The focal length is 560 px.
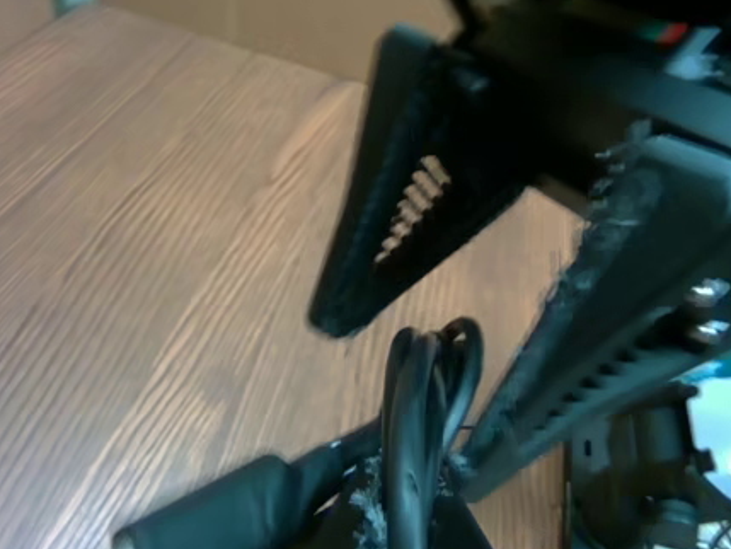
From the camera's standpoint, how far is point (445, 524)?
0.217 feet

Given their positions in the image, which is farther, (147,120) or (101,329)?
(147,120)

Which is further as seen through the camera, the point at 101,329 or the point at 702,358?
the point at 101,329

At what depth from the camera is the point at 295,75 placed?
0.809 m

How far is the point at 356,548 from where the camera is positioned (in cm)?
6.1

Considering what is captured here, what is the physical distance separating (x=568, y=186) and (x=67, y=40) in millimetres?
814

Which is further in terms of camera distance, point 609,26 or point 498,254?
point 498,254

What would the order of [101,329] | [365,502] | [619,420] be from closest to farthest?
[365,502], [619,420], [101,329]

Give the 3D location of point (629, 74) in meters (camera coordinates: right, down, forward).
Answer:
(0.048, -0.037, 0.098)

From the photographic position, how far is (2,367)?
0.461 meters

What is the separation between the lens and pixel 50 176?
60.4cm

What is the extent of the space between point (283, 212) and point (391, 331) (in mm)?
188

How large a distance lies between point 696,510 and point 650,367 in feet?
0.848

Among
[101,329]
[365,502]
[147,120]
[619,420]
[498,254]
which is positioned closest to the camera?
[365,502]

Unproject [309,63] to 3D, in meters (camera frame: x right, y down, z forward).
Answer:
(-0.080, -0.307, 0.822)

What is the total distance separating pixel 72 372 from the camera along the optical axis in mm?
467

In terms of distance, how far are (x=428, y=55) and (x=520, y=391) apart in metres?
0.077

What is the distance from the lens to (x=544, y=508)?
448mm

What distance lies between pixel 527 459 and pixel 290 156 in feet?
2.012

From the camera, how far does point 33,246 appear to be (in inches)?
21.33

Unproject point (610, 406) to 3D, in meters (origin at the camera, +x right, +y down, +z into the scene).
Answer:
(0.055, 0.030, 0.120)

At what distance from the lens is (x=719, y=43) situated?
0.094 m

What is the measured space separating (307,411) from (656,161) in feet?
1.385
